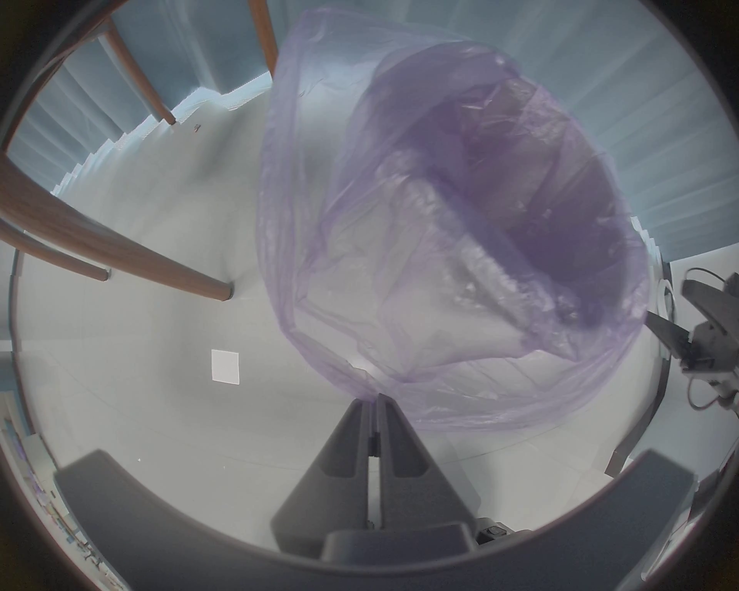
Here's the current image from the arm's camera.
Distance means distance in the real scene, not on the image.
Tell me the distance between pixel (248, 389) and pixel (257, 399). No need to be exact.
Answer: Around 21 millimeters
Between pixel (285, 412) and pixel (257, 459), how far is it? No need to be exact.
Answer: Around 119 millimeters
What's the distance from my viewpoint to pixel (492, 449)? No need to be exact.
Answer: Around 295 millimeters
